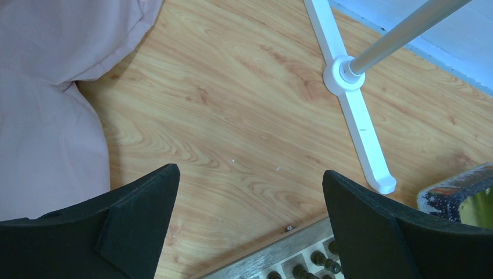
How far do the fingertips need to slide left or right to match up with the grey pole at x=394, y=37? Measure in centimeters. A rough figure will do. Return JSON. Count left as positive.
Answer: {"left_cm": -16}
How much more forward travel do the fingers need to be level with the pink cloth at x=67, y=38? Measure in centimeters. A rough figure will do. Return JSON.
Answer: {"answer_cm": 18}
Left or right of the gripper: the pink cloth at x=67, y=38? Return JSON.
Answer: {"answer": "left"}
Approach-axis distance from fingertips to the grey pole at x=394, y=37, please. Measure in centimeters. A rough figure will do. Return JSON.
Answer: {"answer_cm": 19}
